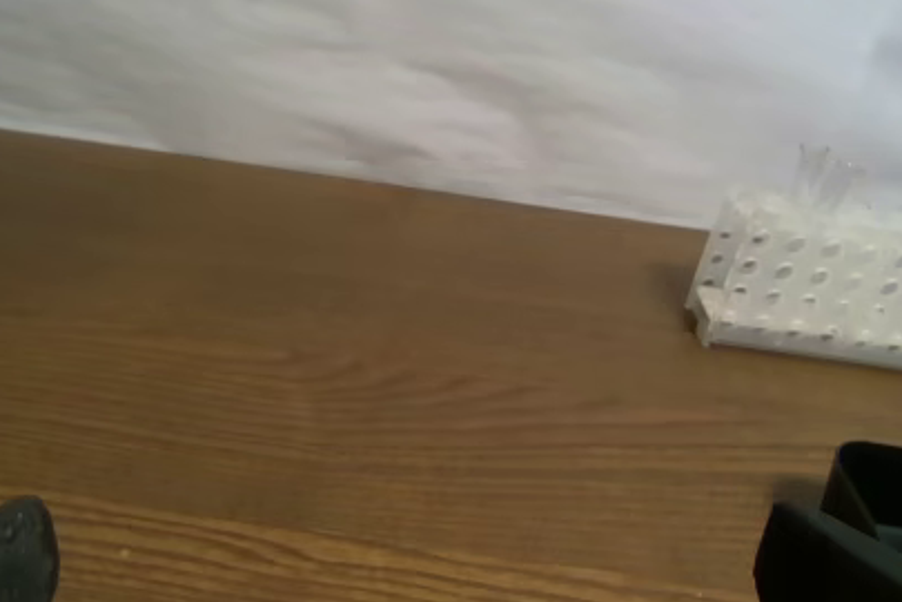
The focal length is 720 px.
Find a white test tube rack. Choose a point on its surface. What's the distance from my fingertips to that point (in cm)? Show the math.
Where the fingertips would meet: pixel (404, 545), depth ≈ 9.7 cm
White test tube rack: pixel (854, 286), depth ≈ 44.0 cm
Forward = object depth − fingertip depth = 44.0 − 9.7 = 34.3 cm
Right of the fingertips ≈ 27.7 cm
Down from the fingertips ≈ -3.1 cm
Distance = √(forward² + right² + down²) = √(34.3² + 27.7² + (-3.1)²) = 44.2 cm
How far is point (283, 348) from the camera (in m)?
0.415
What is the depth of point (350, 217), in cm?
57.0
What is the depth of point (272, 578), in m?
0.285
